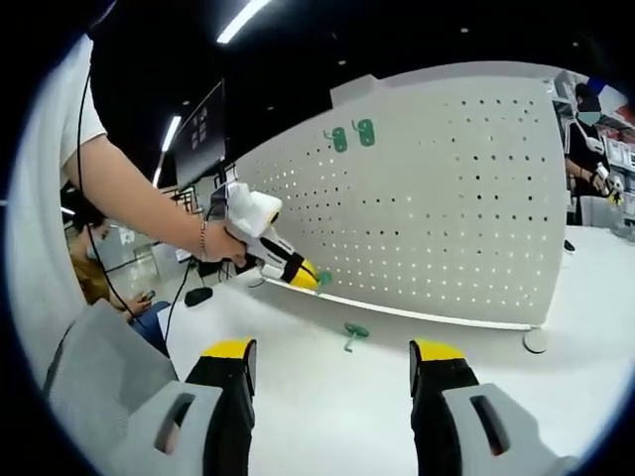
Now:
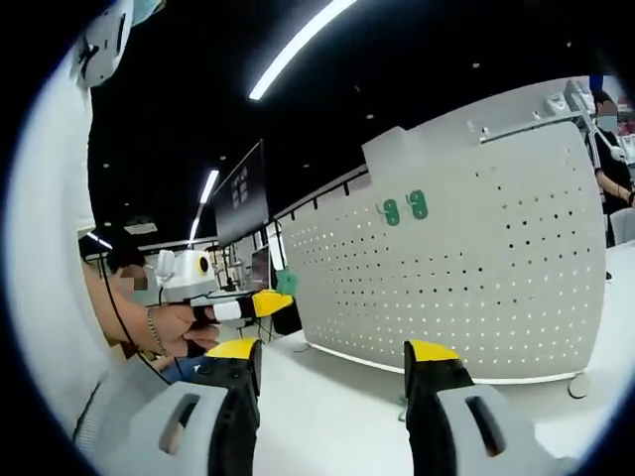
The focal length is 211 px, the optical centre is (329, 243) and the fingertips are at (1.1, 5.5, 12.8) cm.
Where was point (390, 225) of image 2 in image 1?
[337, 152]
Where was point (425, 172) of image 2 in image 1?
[378, 104]
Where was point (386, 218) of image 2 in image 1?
[334, 145]
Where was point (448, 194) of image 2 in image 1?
[398, 124]
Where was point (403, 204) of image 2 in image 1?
[350, 131]
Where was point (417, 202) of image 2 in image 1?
[364, 130]
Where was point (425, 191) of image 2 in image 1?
[374, 121]
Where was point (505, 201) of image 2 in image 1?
[457, 136]
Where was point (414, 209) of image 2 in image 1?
[361, 136]
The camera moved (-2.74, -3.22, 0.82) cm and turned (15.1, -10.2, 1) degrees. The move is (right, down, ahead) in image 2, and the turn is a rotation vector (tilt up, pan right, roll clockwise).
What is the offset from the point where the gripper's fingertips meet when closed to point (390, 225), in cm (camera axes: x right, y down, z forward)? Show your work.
Match in image 1: (337, 152)
Lens distortion: small
Corrected for the turn = (337, 152) rotated by (-15.1, 10.2, -1) degrees = (372, 211)
Shift in x = 372 - 390 = -18 px
Pixels from centre = 372 - 329 = 43 px
Depth = (focal length * move right - pixels from centre * move ahead) / shift = (211 * (-2.74) - 43 * 0.82) / (-18) = (-578.14 - 35.26) / (-18) = -613.4 / (-18) = 34.1 cm
Right of the camera: about 10.2 cm
Down from the camera: about -3.1 cm
Offset = (right, down, depth) - fingertips = (10.2, -3.1, 34.1) - (1.1, 5.5, 12.8) = (9.1, -8.6, 21.3) cm
Is that point where the fingertips would close? no
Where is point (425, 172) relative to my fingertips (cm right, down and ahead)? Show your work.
Match in image 1: (378, 104)
Lens distortion: too large to triangulate
Depth by eye: about 28.3 cm
Right of the camera: about 14.6 cm
Down from the camera: about -11.0 cm
Offset = (right, down, depth) - fingertips = (14.6, -11.0, 28.3) - (1.1, 5.5, 12.8) = (13.5, -16.5, 15.5) cm
Is that point where the fingertips would close? no
